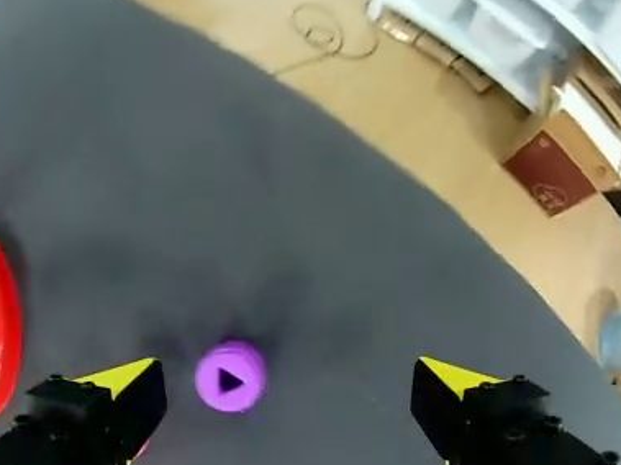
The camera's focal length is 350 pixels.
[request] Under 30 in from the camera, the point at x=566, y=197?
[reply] No
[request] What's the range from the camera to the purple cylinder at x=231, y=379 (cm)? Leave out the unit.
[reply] 15.6
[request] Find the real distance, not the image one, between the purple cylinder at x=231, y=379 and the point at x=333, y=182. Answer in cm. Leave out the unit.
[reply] 14.6
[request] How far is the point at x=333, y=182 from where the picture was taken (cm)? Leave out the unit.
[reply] 24.0
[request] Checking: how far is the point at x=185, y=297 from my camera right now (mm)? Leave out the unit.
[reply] 209
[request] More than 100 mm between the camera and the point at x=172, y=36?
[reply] Yes
